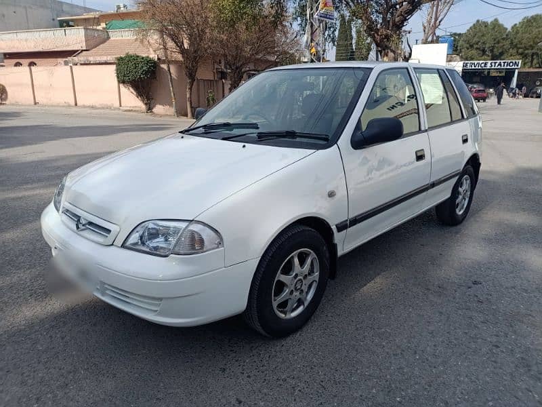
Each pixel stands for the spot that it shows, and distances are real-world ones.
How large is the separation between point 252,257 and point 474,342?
163 centimetres

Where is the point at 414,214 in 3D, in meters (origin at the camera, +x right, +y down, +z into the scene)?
(1.34, 0.10, 4.04)

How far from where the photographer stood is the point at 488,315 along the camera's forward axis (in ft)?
10.4

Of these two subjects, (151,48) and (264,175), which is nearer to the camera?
(264,175)

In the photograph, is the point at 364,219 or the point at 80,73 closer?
the point at 364,219

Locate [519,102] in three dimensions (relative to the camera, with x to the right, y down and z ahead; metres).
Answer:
(22.02, -8.92, 38.28)

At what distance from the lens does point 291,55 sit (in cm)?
2322

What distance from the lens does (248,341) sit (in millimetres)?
2869

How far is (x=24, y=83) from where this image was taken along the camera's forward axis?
93.4 ft

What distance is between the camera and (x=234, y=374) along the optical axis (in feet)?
8.36

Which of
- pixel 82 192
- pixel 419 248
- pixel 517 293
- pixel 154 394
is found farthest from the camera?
pixel 419 248

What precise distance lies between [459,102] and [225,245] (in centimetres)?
368

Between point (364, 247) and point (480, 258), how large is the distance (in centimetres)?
111

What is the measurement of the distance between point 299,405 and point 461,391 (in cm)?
92

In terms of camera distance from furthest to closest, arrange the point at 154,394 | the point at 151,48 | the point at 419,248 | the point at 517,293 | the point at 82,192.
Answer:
the point at 151,48 > the point at 419,248 > the point at 517,293 > the point at 82,192 > the point at 154,394

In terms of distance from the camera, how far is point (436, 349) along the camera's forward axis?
2.78 meters

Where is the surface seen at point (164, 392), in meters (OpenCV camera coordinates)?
(-0.59, 1.04, 2.39)

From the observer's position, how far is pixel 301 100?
3541 millimetres

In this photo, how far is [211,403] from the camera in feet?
7.62

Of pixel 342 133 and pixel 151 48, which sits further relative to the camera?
pixel 151 48

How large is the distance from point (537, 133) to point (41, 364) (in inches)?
621

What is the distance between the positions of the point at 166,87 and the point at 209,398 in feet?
77.1

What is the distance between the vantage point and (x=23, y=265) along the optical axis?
12.7 feet
